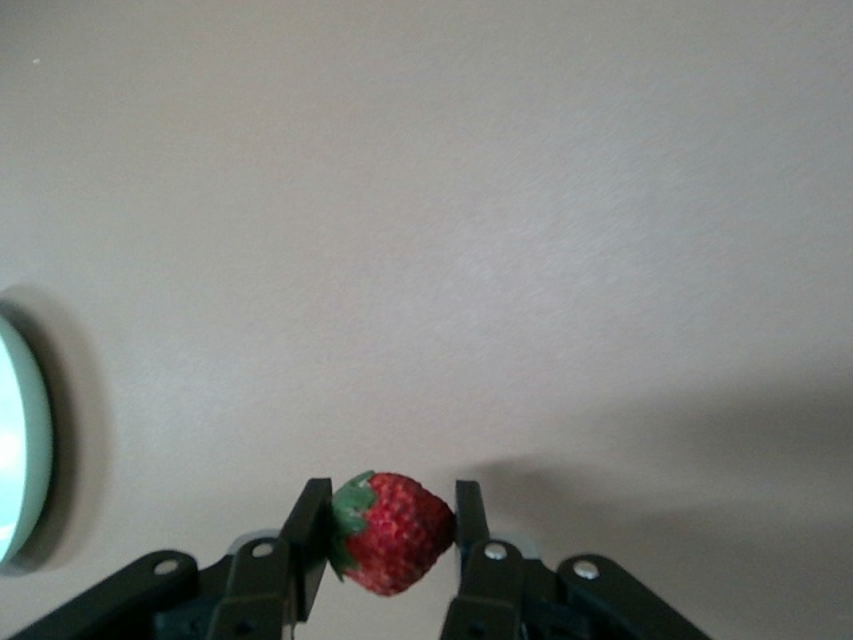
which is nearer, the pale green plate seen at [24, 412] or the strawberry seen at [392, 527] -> strawberry
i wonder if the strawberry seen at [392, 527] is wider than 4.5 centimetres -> no
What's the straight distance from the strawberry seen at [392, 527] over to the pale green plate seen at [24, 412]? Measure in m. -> 0.288
